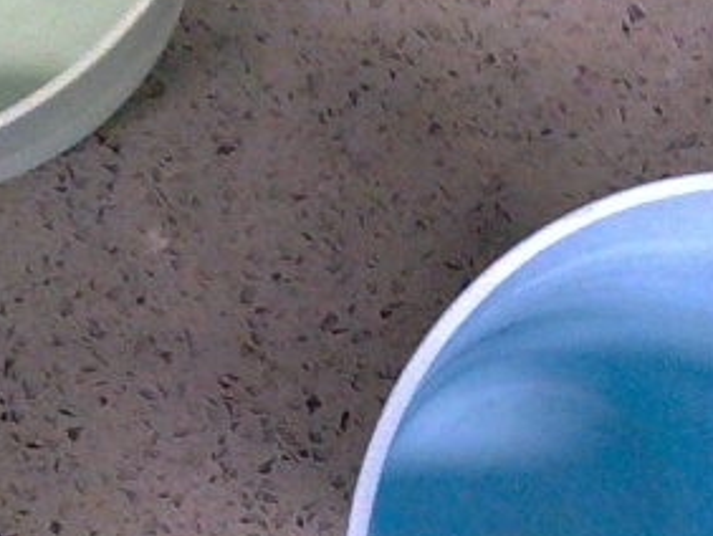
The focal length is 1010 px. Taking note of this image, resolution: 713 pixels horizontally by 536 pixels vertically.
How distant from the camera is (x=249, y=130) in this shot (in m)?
0.186

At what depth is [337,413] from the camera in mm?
173

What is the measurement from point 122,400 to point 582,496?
80 millimetres

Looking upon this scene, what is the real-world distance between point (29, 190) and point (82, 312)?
24 millimetres

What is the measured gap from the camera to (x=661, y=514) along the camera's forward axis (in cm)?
16.8

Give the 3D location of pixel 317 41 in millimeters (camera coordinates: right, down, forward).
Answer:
(-7, -41, 191)

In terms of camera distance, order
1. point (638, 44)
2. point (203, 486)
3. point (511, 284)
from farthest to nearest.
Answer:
point (638, 44), point (203, 486), point (511, 284)

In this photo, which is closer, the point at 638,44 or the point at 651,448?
the point at 651,448

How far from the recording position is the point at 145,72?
0.567 feet

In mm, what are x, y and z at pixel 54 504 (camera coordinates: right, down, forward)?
(-51, 40, 166)

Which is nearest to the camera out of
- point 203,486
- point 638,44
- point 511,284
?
point 511,284

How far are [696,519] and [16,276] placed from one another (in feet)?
0.402

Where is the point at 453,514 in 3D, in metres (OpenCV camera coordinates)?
(0.016, 0.042, 0.168)

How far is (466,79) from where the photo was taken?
191 millimetres

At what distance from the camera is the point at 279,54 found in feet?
0.623

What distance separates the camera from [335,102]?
0.618 feet

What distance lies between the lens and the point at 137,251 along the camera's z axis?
0.178 m

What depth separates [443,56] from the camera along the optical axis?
192 millimetres

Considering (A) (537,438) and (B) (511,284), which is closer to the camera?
(B) (511,284)

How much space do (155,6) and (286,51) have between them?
0.049 m

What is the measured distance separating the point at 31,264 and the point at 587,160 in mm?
102

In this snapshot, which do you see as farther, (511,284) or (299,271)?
(299,271)

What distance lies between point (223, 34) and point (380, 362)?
6.8cm
